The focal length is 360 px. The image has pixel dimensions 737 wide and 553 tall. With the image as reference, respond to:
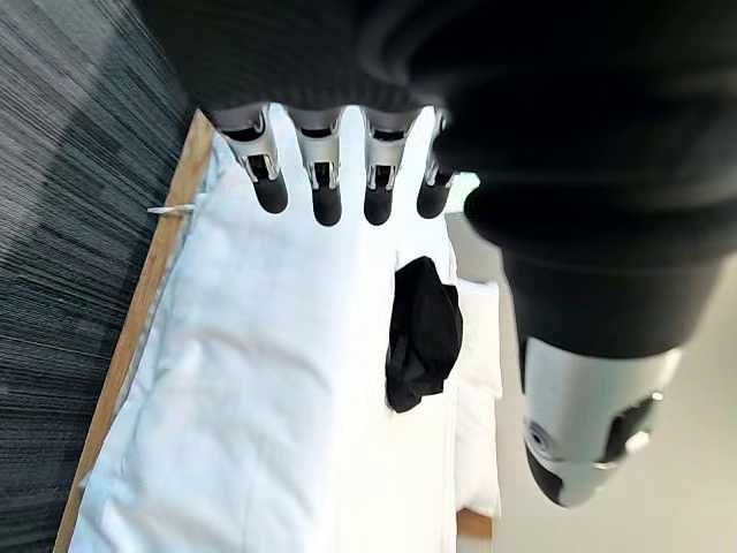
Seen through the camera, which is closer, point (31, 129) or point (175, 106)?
point (31, 129)

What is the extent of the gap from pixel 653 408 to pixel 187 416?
0.39 metres

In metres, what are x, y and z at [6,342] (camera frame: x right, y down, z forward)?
(-0.580, 0.071, 0.560)

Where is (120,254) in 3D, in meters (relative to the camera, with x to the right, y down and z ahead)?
(-0.506, -0.086, 0.714)

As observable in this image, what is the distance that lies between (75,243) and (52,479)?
41.5 cm

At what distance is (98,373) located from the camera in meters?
0.69

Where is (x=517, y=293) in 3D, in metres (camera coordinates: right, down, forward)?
(0.028, -0.001, 0.073)

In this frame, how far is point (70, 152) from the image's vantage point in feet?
2.04

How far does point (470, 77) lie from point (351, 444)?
38.4 cm

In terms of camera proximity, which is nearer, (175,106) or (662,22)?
(662,22)

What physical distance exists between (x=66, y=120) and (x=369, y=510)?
2.574 ft

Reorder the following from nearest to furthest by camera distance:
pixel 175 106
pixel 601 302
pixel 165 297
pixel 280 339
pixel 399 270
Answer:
pixel 601 302 < pixel 280 339 < pixel 165 297 < pixel 399 270 < pixel 175 106

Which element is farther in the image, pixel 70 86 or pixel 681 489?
pixel 681 489

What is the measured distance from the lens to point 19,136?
55.2 centimetres

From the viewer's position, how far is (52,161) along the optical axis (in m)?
0.60

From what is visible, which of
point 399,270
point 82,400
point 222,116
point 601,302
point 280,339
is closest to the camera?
point 601,302

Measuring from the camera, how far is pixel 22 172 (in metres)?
0.56

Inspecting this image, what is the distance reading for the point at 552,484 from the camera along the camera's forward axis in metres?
0.10

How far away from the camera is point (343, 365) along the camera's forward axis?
1.287ft

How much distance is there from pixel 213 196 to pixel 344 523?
409 mm

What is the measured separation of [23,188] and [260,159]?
26.69 inches

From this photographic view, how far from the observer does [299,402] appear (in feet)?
1.20

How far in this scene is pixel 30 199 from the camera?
573mm
